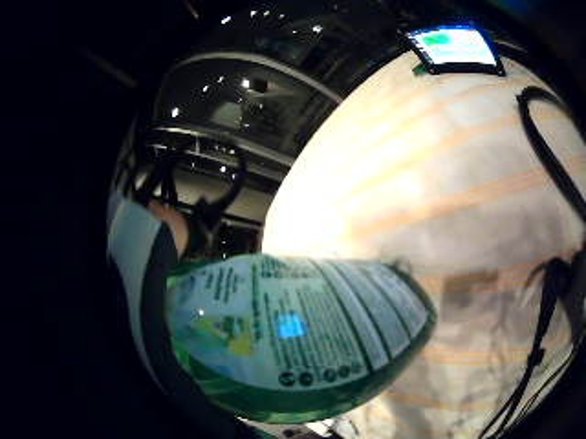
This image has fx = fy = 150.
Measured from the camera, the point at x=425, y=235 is 13 centimeters away.
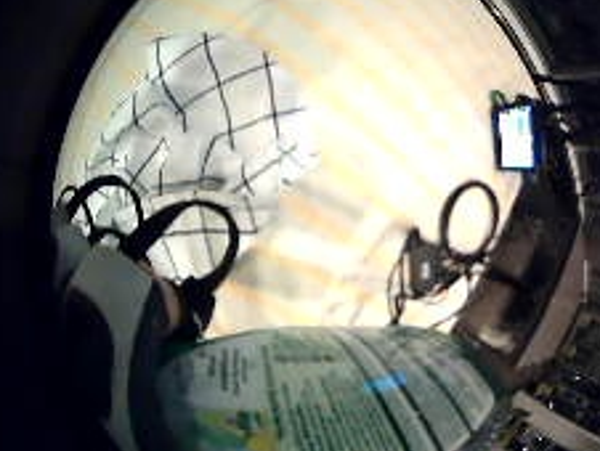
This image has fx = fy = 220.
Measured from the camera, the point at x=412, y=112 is 24 centimeters away.
